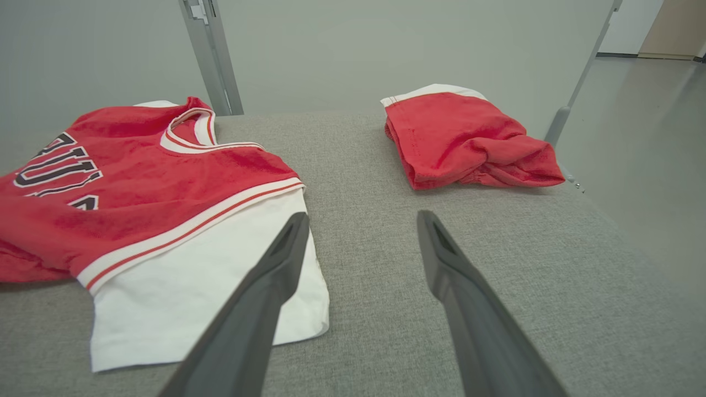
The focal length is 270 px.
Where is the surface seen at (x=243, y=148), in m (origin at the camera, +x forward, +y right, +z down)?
(0.248, -0.099, -0.048)

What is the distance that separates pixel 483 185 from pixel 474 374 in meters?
0.24

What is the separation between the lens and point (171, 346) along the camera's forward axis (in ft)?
0.49

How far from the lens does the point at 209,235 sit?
0.20 m

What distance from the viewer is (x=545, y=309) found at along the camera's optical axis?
0.18m

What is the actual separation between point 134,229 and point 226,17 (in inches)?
19.57

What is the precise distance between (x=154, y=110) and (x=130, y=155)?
0.249ft

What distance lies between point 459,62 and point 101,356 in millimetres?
761

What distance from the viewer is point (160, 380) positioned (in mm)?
139

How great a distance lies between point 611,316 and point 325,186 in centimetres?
23.8

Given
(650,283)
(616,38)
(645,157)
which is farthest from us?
(616,38)

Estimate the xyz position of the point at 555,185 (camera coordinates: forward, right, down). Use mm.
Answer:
(286, 219, -16)

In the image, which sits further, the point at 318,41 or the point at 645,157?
the point at 645,157

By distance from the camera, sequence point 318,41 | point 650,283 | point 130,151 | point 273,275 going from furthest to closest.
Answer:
point 318,41 → point 130,151 → point 650,283 → point 273,275

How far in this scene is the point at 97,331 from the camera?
0.490 ft

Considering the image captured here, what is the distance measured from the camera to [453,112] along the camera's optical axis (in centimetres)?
30.1

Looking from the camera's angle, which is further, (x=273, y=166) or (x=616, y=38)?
(x=616, y=38)

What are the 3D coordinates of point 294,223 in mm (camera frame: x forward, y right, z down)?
(100, -21, 9)

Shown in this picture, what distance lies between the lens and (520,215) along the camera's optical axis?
242 mm

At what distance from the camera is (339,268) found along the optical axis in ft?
0.63

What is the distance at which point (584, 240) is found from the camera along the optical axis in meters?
0.23

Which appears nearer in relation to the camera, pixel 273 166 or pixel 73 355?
pixel 73 355

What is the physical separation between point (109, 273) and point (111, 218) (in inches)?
1.55
